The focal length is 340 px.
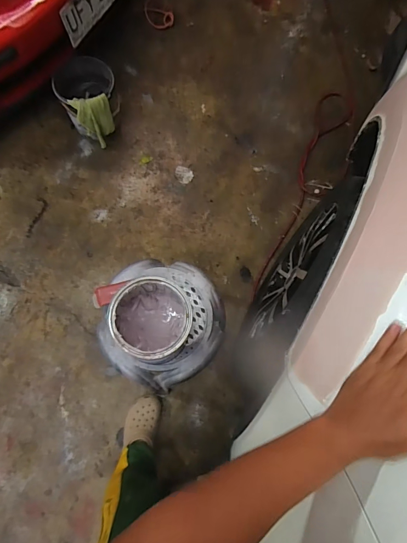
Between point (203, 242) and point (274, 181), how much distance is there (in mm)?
436

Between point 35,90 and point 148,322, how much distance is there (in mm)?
1191

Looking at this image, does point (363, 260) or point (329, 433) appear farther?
point (363, 260)

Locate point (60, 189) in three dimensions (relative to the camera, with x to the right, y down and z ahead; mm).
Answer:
(-600, -344, 1443)

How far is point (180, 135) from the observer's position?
157.6 centimetres

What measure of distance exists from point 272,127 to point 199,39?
60.5 centimetres

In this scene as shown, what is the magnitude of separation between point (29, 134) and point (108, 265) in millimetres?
693

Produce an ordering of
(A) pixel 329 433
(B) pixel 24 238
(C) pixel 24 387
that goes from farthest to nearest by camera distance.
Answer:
(B) pixel 24 238 → (C) pixel 24 387 → (A) pixel 329 433

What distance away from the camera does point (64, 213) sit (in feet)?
4.662

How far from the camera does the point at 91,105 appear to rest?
50.86 inches

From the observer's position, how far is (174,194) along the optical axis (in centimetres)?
148.7

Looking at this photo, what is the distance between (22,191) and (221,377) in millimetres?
1098

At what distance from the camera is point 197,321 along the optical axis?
88.7cm

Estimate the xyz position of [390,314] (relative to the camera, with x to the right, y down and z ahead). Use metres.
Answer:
(0.235, 0.054, 0.431)

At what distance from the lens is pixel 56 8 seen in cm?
122.3

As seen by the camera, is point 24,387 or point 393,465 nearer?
point 393,465

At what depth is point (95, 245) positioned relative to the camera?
4.575 feet

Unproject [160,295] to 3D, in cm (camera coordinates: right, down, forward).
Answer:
(-10.5, 5.9, 83.8)

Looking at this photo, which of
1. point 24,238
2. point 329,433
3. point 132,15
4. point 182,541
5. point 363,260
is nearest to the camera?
point 182,541

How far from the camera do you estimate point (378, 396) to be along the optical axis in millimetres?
392

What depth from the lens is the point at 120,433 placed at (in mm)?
1214

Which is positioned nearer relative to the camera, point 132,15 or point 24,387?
point 24,387

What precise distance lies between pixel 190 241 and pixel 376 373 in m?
1.076
